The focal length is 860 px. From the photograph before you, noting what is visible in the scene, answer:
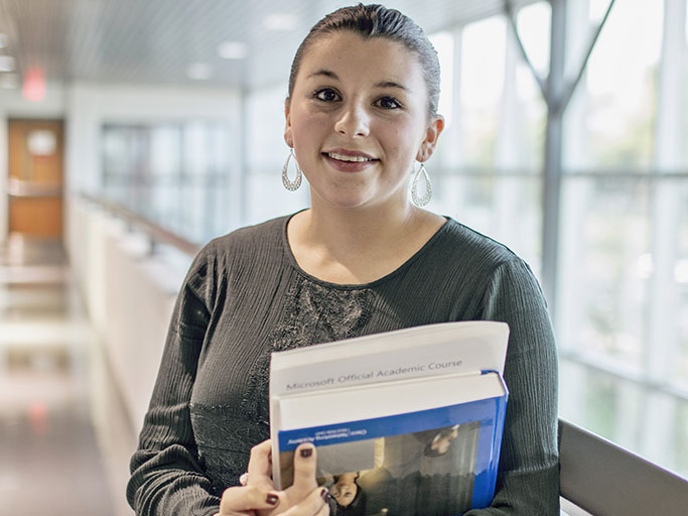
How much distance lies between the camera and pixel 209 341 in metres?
1.48

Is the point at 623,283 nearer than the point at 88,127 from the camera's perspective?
Yes

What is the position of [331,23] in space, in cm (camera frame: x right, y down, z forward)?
(-2, -38, 139)

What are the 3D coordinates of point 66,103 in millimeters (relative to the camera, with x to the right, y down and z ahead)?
(-6098, -3404, 18952)

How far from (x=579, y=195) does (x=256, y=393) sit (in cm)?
795

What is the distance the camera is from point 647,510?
1.03m

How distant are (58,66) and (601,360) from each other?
446 inches

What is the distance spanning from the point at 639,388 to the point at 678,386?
1.74ft

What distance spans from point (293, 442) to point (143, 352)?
3.75m

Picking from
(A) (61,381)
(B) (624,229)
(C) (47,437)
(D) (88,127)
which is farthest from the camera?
(D) (88,127)

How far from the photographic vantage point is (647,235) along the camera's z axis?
7783 millimetres

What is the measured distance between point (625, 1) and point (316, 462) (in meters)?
7.93

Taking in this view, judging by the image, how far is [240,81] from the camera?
17825 millimetres

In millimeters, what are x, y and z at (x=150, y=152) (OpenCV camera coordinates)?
(-4366, -2377, 19415)

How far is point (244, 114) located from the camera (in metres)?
19.5

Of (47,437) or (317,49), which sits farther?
(47,437)

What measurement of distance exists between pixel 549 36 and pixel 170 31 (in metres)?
5.36

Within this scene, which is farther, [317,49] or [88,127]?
[88,127]

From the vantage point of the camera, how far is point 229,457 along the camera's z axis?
143cm

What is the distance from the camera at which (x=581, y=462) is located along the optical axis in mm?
1177

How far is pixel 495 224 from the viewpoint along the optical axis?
34.2ft

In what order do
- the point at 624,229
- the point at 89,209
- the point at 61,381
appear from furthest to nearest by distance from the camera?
1. the point at 89,209
2. the point at 624,229
3. the point at 61,381

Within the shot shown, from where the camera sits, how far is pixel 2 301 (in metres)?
10.2
